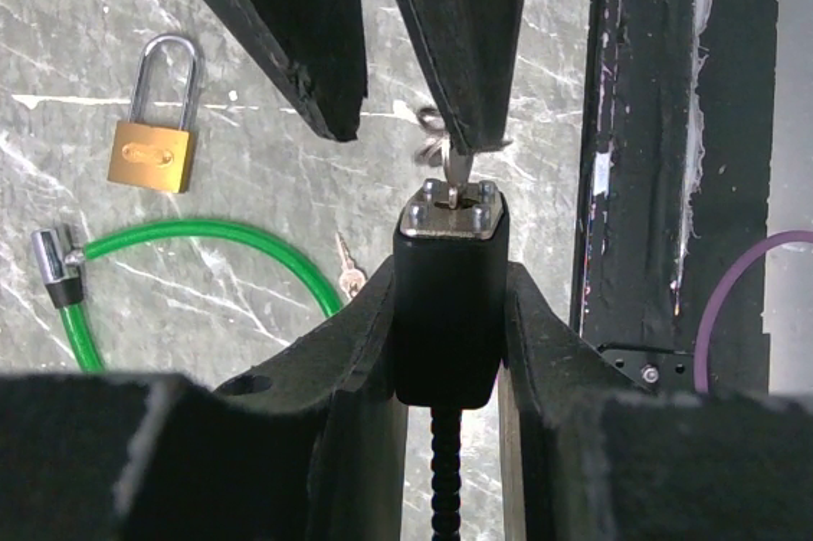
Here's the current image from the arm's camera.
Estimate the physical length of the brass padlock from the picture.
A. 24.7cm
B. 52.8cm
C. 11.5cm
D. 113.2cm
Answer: C
